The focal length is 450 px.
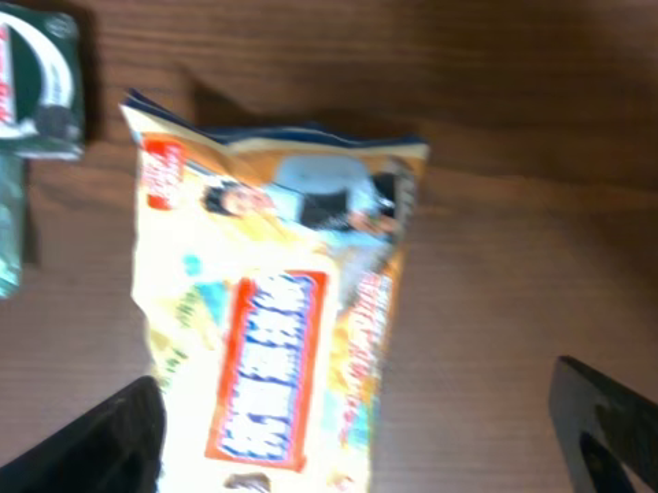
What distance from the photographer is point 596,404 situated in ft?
0.251

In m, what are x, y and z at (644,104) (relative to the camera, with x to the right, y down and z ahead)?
(0.171, -0.077, 0.232)

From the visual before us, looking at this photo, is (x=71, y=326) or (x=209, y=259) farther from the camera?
(x=71, y=326)

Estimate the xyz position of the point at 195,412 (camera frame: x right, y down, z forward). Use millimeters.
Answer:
(-58, 72, 194)

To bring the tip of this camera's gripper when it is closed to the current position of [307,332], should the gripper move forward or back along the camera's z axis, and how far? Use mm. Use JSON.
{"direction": "forward", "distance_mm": 98}

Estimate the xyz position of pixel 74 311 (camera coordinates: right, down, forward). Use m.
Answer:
(-0.127, 0.033, 0.227)

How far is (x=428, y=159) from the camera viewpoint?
9.07 inches

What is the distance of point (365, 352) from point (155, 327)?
3.65 inches

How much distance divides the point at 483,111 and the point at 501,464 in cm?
18.8

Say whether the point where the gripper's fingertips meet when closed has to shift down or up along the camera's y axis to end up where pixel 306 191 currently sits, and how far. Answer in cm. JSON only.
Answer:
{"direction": "up", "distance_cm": 5.7}

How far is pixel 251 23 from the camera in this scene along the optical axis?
0.749ft

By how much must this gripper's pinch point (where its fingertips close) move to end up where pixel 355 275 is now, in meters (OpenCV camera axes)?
(0.009, -0.022, 0.099)

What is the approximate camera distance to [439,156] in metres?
0.231

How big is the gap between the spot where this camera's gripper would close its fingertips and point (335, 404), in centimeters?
11.1

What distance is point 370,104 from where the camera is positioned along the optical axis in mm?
230

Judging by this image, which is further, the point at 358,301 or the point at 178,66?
the point at 178,66

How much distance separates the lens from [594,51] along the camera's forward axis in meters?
0.231

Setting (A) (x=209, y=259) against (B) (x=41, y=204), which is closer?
(A) (x=209, y=259)

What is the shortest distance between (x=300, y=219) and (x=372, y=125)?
7.6cm

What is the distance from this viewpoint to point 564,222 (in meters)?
0.232

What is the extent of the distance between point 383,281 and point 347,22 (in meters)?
0.136

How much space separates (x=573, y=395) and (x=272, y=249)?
0.128 m

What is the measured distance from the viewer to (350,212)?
0.188 m

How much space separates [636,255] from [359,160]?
16.4 centimetres

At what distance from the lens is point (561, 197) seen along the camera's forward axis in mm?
232
